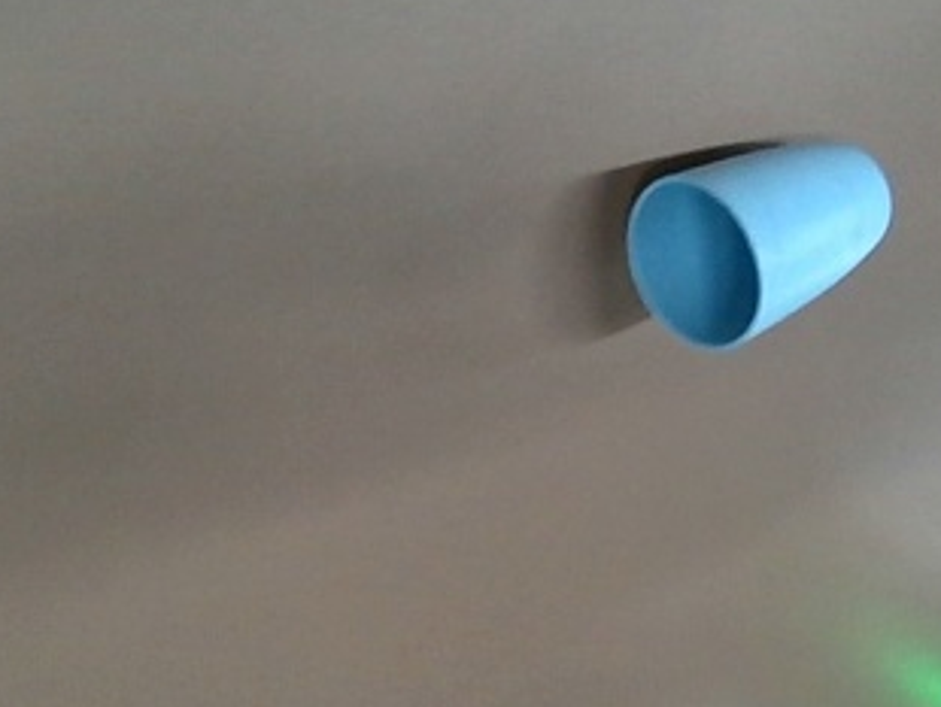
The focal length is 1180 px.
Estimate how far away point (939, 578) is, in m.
0.815
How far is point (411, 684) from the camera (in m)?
0.557
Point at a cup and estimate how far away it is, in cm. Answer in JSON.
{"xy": [766, 241], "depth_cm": 47.2}
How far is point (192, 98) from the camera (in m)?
0.386
